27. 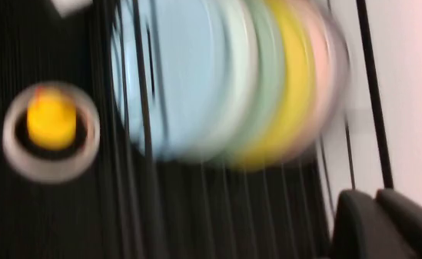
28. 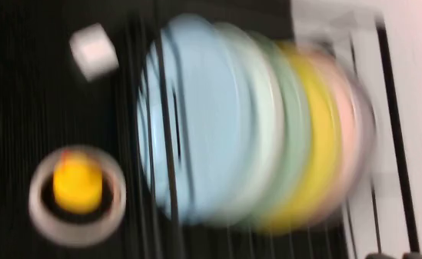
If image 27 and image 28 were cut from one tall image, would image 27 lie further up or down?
down
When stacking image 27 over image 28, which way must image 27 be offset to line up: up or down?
down
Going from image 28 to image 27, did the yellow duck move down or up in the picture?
up
